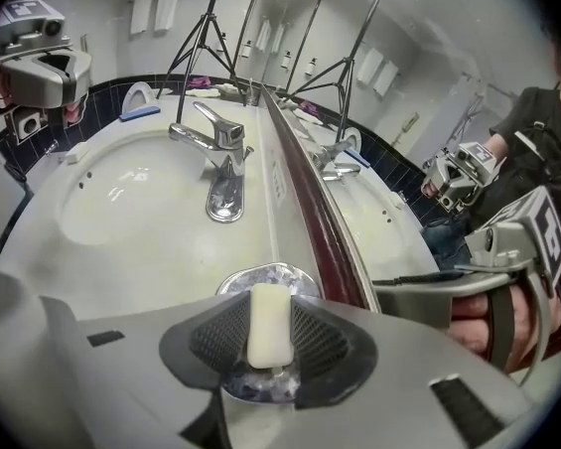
[request] Between the small silver soap dish at pixel column 240, row 280 and the spot at column 136, row 221, which is further from where the shot was taken? Tell me briefly.
[reply] That would be the spot at column 136, row 221.
[request] Give the range difference of the spot at column 207, row 184 relative to the spot at column 178, row 259. Tell me briefly.
[reply] 3.8 inches behind.
[request] Need depth of the spot at column 210, row 287 from the camera. Tell me briefly.
[reply] About 6.9 inches from the camera.
[request] depth from camera for the spot at column 310, row 93
Tell me briefly.
[reply] Approximately 43.1 inches.
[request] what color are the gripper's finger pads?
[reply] The finger pads are black.
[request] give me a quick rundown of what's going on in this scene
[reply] A gripper is holding a pale bar over a shiny metal dish on a bathroom sink counter. A basin with a chrome faucet sits beside a large mirror, which reflects a person in dark clothing. A black tripod and some towels are in the background.
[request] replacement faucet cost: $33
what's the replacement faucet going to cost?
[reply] $33
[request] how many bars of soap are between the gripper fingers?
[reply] Just one
